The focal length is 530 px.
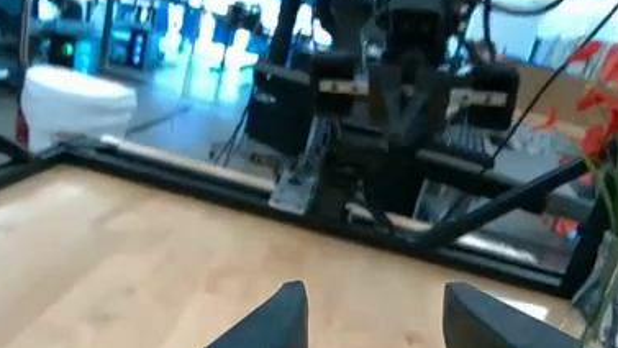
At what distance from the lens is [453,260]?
2.313ft

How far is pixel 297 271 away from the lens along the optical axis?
1.909 ft

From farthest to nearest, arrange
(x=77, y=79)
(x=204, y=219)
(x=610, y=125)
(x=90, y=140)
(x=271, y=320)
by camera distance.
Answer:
(x=77, y=79), (x=90, y=140), (x=204, y=219), (x=610, y=125), (x=271, y=320)

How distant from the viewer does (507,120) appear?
1.579 feet

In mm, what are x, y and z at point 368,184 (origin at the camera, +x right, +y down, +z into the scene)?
(81, 16, 722)

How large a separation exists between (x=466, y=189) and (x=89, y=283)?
0.881 meters

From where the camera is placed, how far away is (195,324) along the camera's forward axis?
0.436 m

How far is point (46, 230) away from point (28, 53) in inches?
161.01

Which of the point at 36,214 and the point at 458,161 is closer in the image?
the point at 36,214

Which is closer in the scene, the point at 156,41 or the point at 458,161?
the point at 458,161

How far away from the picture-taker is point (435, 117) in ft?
1.547

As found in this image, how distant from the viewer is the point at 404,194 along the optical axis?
3.972ft

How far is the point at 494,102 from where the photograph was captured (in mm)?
476

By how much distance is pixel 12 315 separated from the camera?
0.388m

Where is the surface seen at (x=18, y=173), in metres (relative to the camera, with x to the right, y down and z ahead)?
(-0.335, 0.000, 0.625)

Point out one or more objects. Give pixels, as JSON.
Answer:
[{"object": "clear glass vase", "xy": [605, 304]}]

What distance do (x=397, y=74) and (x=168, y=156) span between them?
0.471m

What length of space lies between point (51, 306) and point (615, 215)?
1.646ft
